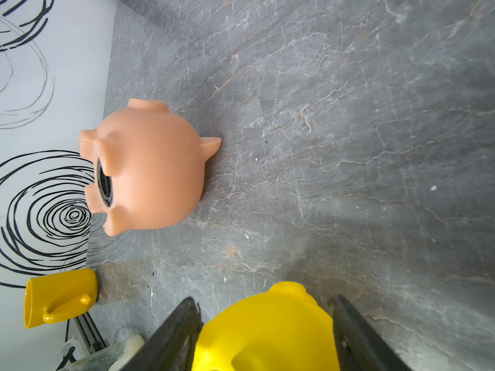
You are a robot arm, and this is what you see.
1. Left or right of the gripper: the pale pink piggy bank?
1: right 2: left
2: left
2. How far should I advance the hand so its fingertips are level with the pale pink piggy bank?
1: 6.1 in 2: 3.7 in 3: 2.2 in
2: 3.7 in
